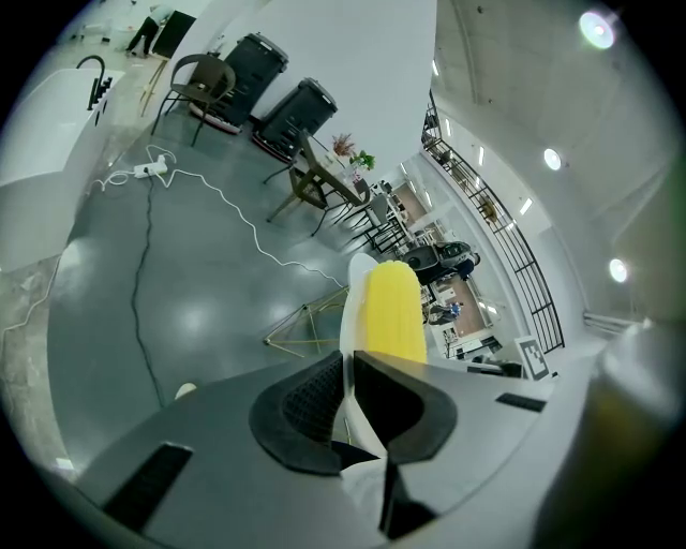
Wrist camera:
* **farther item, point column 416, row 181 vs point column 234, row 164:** point column 416, row 181
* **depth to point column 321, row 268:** 1.59m
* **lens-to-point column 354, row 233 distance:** 2.84m
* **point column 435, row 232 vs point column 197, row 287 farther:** point column 435, row 232
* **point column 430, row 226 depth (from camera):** 4.94m
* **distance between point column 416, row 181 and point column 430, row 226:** 1.76m
